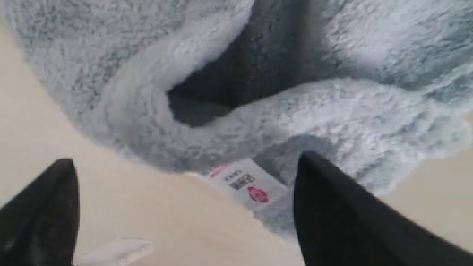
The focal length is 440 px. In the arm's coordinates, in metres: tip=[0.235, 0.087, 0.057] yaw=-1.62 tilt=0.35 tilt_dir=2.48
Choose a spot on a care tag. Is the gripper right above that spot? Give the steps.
Care tag: pixel (245, 187)
Spot straight below the gripper: (191, 157)
Error right in the image ≈ 0.018 m
Error up in the image ≈ -0.050 m
Image right, in the arm's axes = (cos(yaw), sin(yaw)) = (cos(-1.62), sin(-1.62)) = (-0.049, -0.999)
Image up, in the arm's axes = (-sin(yaw), cos(yaw)) = (0.999, -0.049)
Move = error right × image right + error up × image up = 0.018 × (-0.049, -0.999) + (-0.050) × (0.999, -0.049) = (-0.051, -0.016) m
Target = tip + move = (0.235, 0.087) + (-0.051, -0.016) = (0.184, 0.071) m
Distance to move = √((-0.051)² + (-0.016)²) = 0.053 m
Lined up (within 0.02 m)? 0.053 ≥ 0.02, so no
